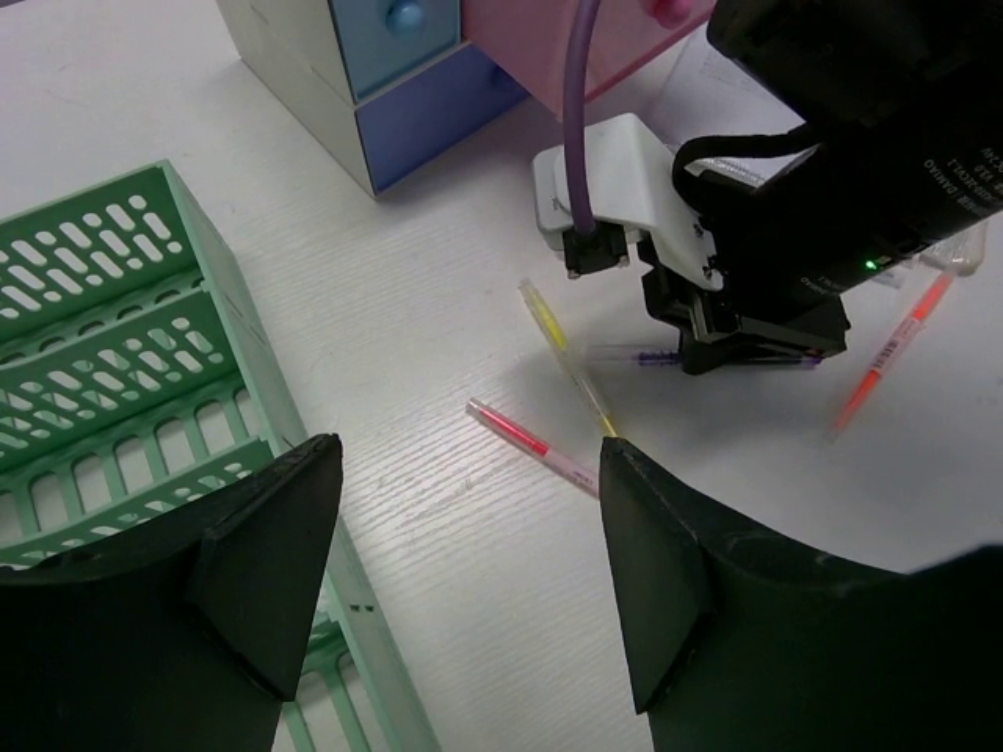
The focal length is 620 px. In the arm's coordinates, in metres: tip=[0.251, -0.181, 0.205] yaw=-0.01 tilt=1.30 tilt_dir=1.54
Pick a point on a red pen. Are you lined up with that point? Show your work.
Red pen: pixel (525, 439)
Going straight down, the gripper lands at: (464, 559)
Gap right in the picture ≈ 0.033 m
Gap up in the picture ≈ 0.064 m
Picture right, in the arm's axes = (cos(yaw), sin(yaw)) = (cos(-0.01), sin(-0.01)) = (1.000, -0.010)
Picture up, in the arm's axes = (-sin(yaw), cos(yaw)) = (0.010, 1.000)
Move = gap right · picture right + gap up · picture up = 0.033 · (1.000, -0.010) + 0.064 · (0.010, 1.000) = (0.034, 0.064) m
New position = tip + move = (0.251, -0.181) + (0.034, 0.064) = (0.285, -0.117) m
Distance to move = √(0.034² + 0.064²) = 0.072 m
Lined up (within 0.02 m)? 0.072 ≥ 0.02, so no
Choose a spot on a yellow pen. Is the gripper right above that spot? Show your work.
Yellow pen: pixel (552, 337)
Going straight down, the gripper lands at: (464, 559)
Gap right in the picture ≈ 0.052 m
Gap up in the picture ≈ 0.131 m
Picture right, in the arm's axes = (cos(yaw), sin(yaw)) = (cos(-0.01), sin(-0.01)) = (1.000, -0.010)
Picture up, in the arm's axes = (-sin(yaw), cos(yaw)) = (0.010, 1.000)
Move = gap right · picture right + gap up · picture up = 0.052 · (1.000, -0.010) + 0.131 · (0.010, 1.000) = (0.053, 0.130) m
New position = tip + move = (0.251, -0.181) + (0.053, 0.130) = (0.304, -0.051) m
Distance to move = √(0.053² + 0.130²) = 0.140 m
Lined up (within 0.02 m)? 0.140 ≥ 0.02, so no
